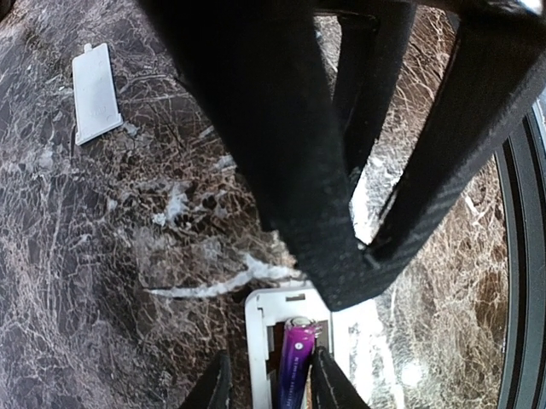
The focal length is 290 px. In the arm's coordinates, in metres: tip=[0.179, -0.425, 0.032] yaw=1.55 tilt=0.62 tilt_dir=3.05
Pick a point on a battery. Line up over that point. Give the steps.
Battery: pixel (300, 328)
Spot straight below the gripper: (272, 360)
Error right in the image ≈ 0.008 m
Error up in the image ≈ 0.014 m
Image right, in the arm's axes = (cos(yaw), sin(yaw)) = (cos(1.55), sin(1.55)) = (0.021, 1.000)
Image up, in the arm's axes = (-sin(yaw), cos(yaw)) = (-1.000, 0.021)
Move = error right * image right + error up * image up = 0.008 * (0.021, 1.000) + 0.014 * (-1.000, 0.021) = (-0.014, 0.008) m
Target = tip + move = (0.179, -0.425) + (-0.014, 0.008) = (0.165, -0.417) m
Length of the move = sqrt((-0.014)^2 + 0.008^2) = 0.016 m
Lined up before the move (within 0.02 m)? 0.016 < 0.02, so yes
